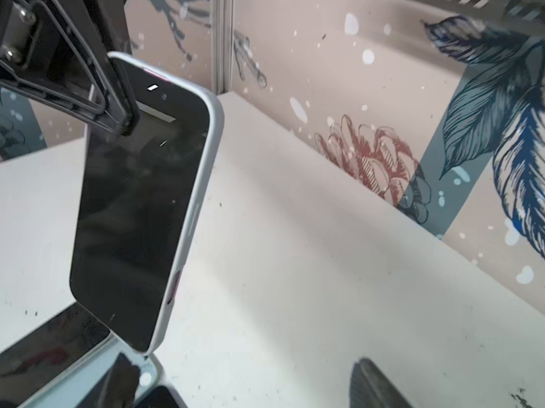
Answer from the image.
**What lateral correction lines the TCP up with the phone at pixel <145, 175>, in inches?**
1.9 inches left

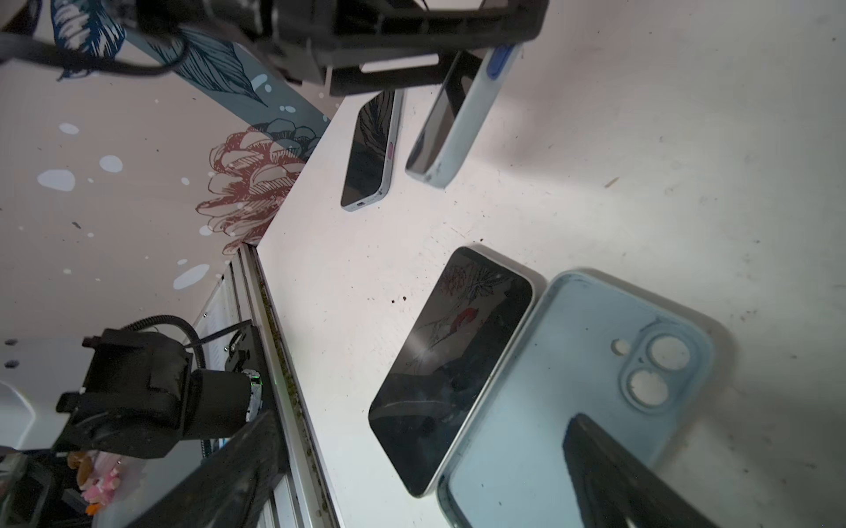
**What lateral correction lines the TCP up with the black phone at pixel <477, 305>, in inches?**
1.6 inches right

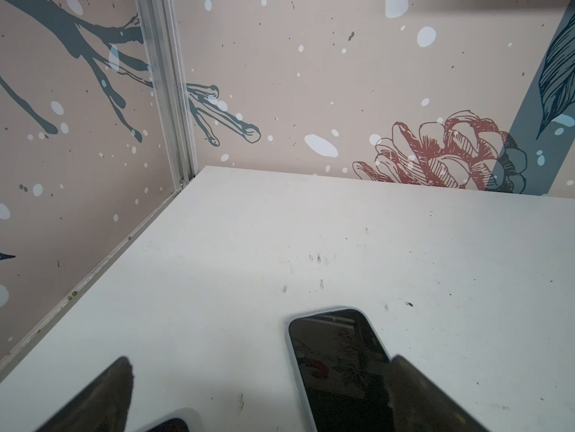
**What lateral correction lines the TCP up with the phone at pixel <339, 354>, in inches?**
2.6 inches right

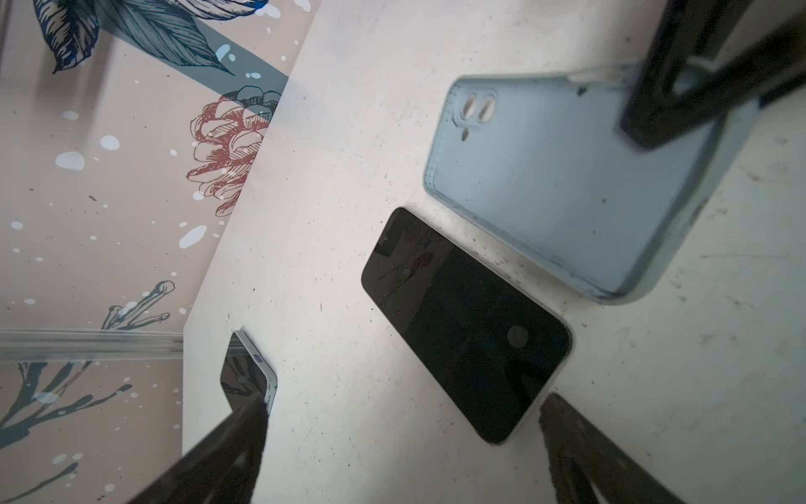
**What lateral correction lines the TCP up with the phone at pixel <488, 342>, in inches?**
1.9 inches right

